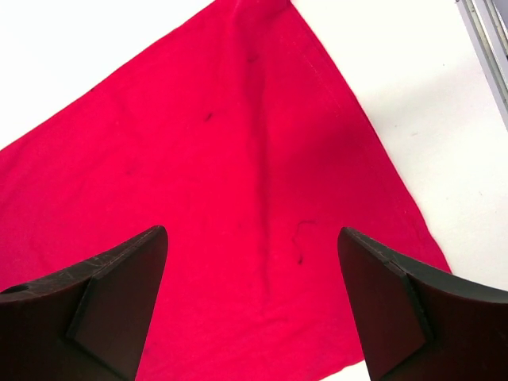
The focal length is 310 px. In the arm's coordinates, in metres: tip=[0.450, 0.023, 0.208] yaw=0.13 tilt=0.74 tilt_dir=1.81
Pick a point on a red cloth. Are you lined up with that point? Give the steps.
Red cloth: at (230, 138)
Going straight down, the gripper lands at: (266, 183)
Offset right in the image ≈ -0.039 m
Offset up in the image ≈ 0.048 m
Image right, in the arm's axes = (cos(yaw), sin(yaw)) = (cos(0.13), sin(0.13)) = (0.992, 0.130)
Image up, in the arm's axes = (-sin(yaw), cos(yaw)) = (-0.130, 0.992)
Move = offset right * image right + offset up * image up = -0.039 * (0.992, 0.130) + 0.048 * (-0.130, 0.992) = (-0.045, 0.043) m
Goal = tip + move = (0.450, 0.023) + (-0.045, 0.043) = (0.405, 0.066) m
Length of the move = sqrt((-0.045)^2 + 0.043^2) = 0.062 m
Lined up (within 0.02 m)? 0.062 >= 0.02, so no
